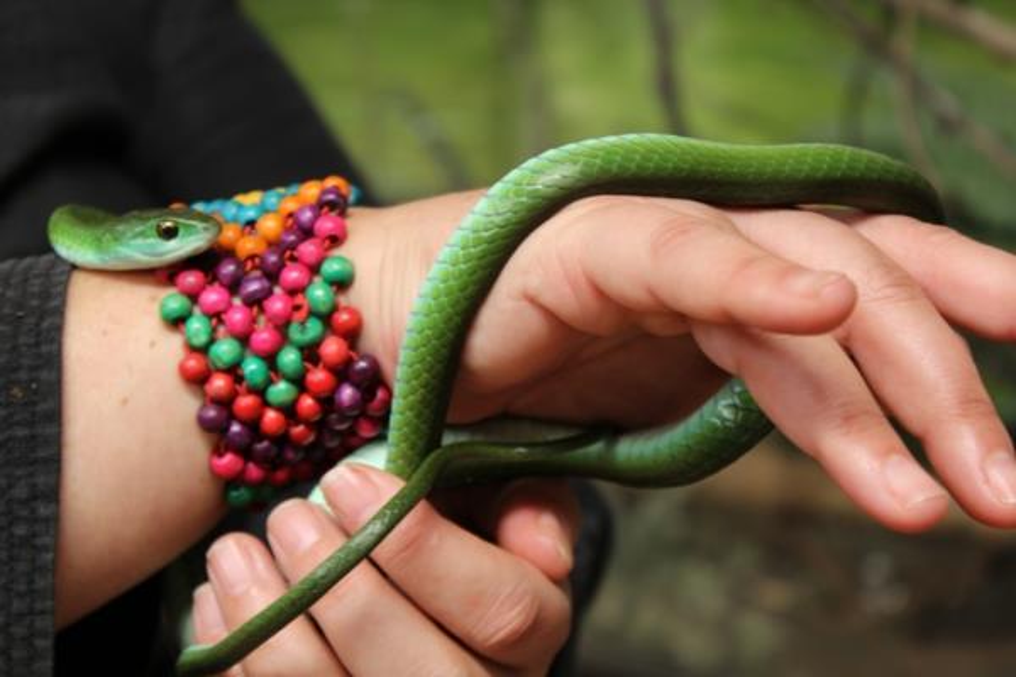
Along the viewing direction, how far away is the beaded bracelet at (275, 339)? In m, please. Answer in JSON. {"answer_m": 0.358}
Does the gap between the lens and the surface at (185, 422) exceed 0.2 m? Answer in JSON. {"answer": true}
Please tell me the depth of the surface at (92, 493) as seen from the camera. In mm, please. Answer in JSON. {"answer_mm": 354}
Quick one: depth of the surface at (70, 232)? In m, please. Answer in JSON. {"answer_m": 0.379}
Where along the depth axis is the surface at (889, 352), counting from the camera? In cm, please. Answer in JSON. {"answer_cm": 30.2}
